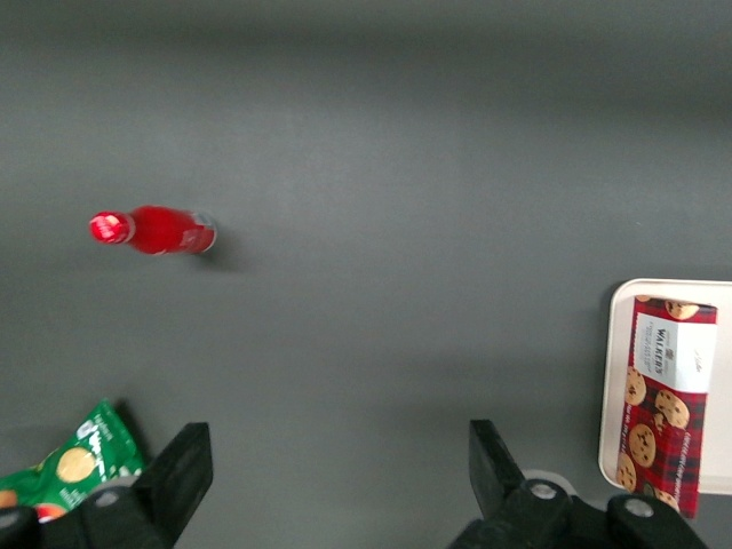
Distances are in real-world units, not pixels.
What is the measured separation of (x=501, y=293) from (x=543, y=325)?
0.069 m

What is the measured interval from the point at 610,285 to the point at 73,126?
0.709 m

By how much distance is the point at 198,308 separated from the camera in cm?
58.5

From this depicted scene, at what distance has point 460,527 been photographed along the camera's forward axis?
1.998 ft

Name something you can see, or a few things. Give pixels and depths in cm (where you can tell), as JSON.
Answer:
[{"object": "red cookie box", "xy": [667, 402], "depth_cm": 47.2}, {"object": "tray", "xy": [721, 458]}]

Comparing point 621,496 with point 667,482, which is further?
point 667,482

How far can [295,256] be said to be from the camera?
57.4 cm

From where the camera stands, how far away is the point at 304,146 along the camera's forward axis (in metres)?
0.559

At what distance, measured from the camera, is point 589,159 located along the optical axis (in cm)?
54.8

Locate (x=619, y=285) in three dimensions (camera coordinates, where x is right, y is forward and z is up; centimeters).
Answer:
(31.8, 56.1, -0.6)

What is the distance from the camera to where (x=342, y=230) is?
569 millimetres

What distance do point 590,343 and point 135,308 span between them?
598mm

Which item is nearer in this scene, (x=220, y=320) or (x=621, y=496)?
(x=621, y=496)

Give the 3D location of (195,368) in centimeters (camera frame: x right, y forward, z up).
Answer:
(-23.4, 59.4, -11.9)

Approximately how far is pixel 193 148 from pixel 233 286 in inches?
7.17

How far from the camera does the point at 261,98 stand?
0.553 meters

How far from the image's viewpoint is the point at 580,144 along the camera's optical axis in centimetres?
54.7

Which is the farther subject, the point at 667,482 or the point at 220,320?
the point at 220,320
